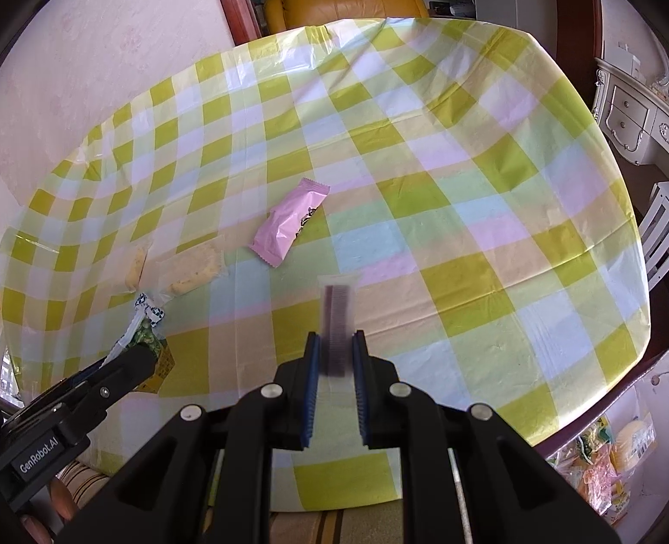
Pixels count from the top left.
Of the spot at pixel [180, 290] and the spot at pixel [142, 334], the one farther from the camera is the spot at pixel [180, 290].
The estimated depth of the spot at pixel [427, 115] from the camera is 28.2cm.
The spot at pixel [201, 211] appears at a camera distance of 29.1cm.
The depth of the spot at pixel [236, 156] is 34.5cm.
